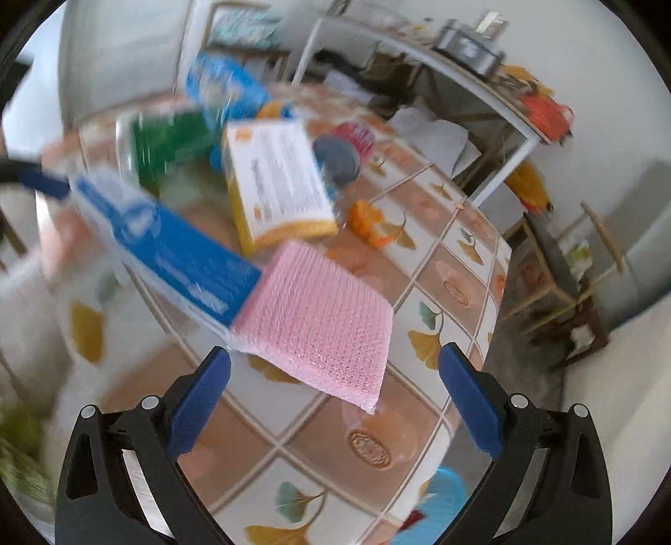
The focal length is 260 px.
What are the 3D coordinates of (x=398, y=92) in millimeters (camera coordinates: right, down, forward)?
(364, -1024, 1125)

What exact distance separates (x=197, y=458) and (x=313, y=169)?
0.776ft

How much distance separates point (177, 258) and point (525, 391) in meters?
1.39

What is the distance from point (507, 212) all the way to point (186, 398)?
1839mm

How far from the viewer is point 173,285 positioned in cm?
13.6

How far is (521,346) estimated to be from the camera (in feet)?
3.41

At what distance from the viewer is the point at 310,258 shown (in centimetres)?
17.6

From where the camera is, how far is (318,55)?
99.7 cm

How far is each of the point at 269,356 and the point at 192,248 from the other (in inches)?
3.46

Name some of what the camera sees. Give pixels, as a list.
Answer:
- blue waste basket (435, 508)

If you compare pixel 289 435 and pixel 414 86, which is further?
pixel 414 86

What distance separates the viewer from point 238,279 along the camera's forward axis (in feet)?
0.51

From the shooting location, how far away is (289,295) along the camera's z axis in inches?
5.98

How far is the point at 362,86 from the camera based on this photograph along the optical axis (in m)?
1.00

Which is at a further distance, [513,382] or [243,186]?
[513,382]

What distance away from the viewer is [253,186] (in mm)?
183

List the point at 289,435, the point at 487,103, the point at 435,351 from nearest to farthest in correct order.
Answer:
the point at 289,435
the point at 435,351
the point at 487,103

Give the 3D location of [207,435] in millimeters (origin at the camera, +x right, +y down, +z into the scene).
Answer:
(-78, 98, 126)
